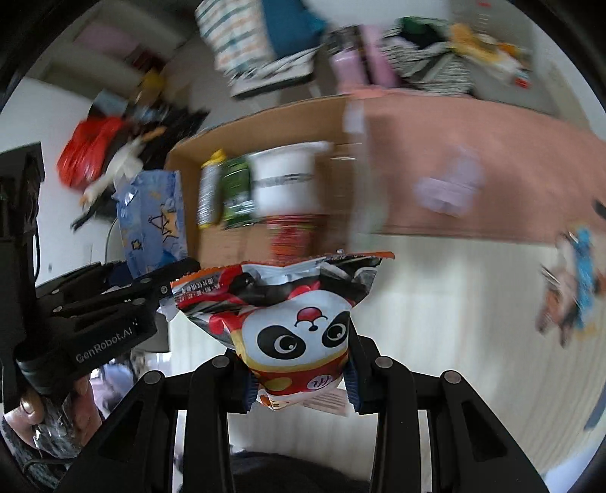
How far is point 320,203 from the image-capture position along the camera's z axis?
0.304m

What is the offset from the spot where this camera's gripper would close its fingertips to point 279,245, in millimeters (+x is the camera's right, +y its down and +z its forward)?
(-29, -51, 176)

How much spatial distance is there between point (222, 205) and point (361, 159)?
0.825 feet

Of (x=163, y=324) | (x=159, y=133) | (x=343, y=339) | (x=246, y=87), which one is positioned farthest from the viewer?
(x=159, y=133)

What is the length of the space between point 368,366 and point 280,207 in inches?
10.25

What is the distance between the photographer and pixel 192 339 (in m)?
0.422

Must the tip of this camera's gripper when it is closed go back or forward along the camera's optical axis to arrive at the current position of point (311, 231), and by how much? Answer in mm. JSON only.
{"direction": "forward", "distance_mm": 182}

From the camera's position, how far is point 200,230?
1.396 feet

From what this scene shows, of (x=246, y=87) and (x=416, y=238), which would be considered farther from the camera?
(x=246, y=87)

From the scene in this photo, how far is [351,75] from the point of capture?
0.681 meters

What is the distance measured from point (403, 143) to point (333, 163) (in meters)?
0.112

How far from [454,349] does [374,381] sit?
25.3cm

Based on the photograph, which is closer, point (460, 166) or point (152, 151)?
point (460, 166)

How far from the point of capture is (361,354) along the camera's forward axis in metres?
0.088

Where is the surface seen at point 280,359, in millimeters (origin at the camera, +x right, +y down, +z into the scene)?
(-8, 37, 78)

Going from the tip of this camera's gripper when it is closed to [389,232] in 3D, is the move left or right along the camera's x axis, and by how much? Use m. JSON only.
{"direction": "right", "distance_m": 0.116}

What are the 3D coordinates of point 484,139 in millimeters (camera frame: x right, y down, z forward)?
(277, -177, 236)

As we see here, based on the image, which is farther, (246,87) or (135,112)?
(135,112)

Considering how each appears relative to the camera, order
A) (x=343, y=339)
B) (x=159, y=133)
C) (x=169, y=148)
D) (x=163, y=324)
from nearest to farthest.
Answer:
(x=343, y=339) < (x=163, y=324) < (x=159, y=133) < (x=169, y=148)

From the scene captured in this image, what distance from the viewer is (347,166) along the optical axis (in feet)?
1.051

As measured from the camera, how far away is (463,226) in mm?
251

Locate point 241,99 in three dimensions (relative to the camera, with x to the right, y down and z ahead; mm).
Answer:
(-291, -766, 920)

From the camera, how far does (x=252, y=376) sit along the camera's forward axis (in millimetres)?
79

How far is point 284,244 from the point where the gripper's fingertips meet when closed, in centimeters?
18.4

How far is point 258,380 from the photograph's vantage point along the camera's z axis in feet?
0.268

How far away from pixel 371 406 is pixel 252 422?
39.8 centimetres

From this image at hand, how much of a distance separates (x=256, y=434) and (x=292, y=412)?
110mm
